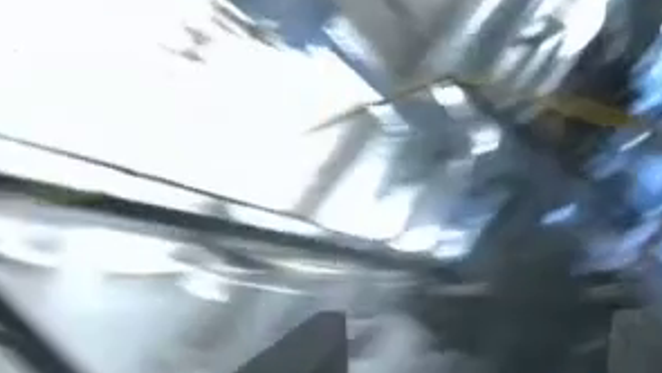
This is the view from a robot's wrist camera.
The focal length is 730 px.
Checking: how far is the spot at (x=234, y=304) from my camera right now (metres)? Roughly is fine.
Answer: About 4.5 m.
The spot at (x=194, y=365) or the spot at (x=79, y=86), farther from camera?
Answer: The spot at (x=194, y=365).
nearer the camera? the spot at (x=203, y=261) or the spot at (x=16, y=37)
Answer: The spot at (x=16, y=37).
Estimate the distance from the camera to the spot at (x=288, y=295). In metres, please. Roughly is fine.
Answer: About 4.7 m.
Along the viewing direction, how far away is the spot at (x=221, y=162) (metres)? Roughly is fine.
Answer: About 3.4 m.
Compute the norm of the vector from the spot at (x=203, y=261) to the spot at (x=194, y=365). In metres, please. Roughly is fine.
Answer: About 0.6 m.
